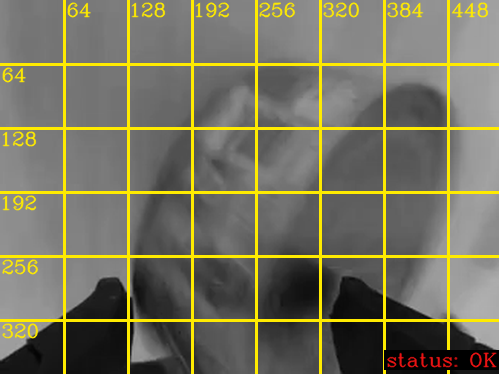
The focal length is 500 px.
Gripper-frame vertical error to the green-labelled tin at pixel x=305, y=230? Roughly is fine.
17 millimetres up
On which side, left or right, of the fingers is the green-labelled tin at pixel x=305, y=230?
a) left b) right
b) right
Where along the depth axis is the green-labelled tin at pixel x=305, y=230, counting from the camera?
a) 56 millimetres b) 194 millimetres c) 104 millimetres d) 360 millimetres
c) 104 millimetres
